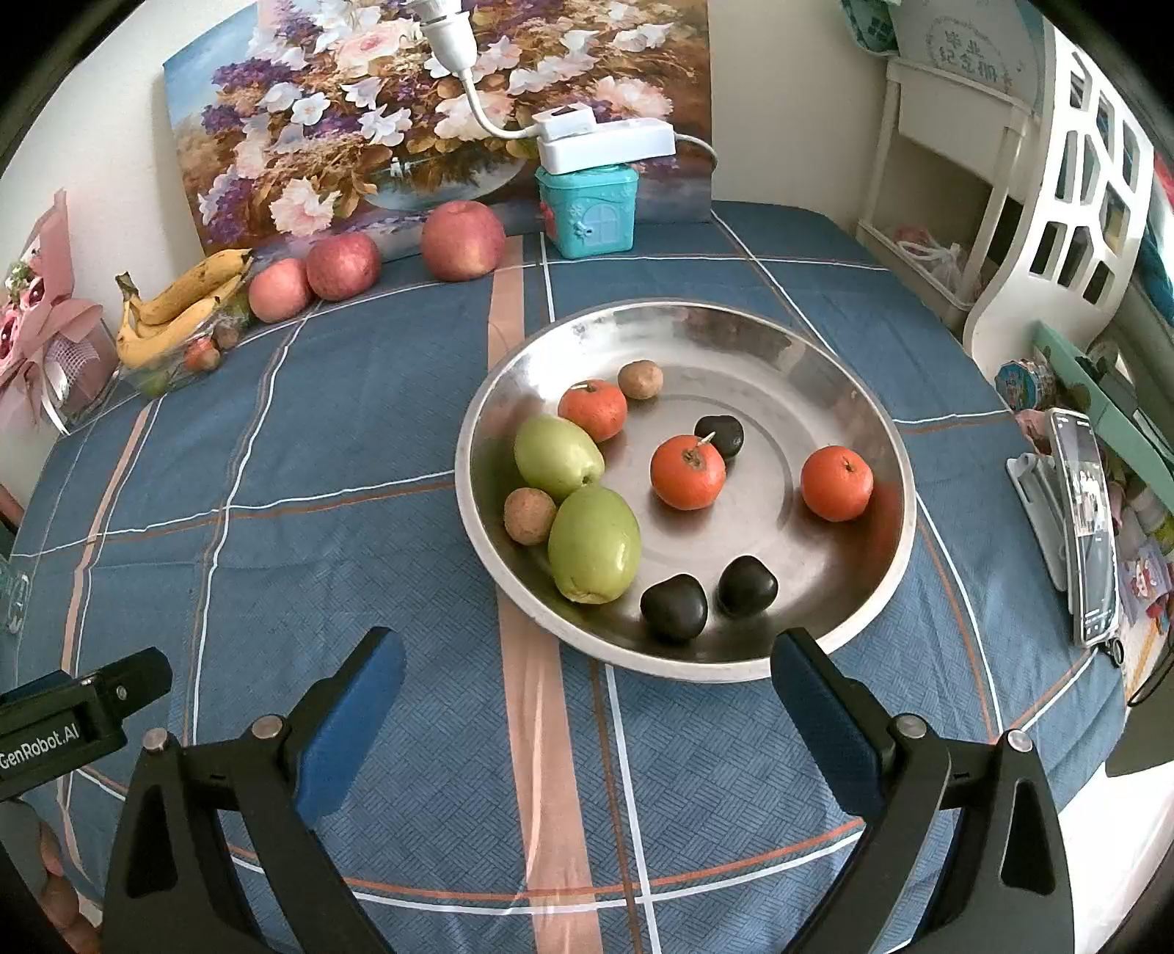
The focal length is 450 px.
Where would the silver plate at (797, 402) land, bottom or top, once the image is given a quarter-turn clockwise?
Bottom.
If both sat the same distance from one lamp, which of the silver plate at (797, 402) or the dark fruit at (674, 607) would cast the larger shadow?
The silver plate.
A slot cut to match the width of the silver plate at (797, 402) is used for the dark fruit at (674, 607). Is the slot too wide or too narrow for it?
Too wide.
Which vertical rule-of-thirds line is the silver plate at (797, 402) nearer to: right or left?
Right.
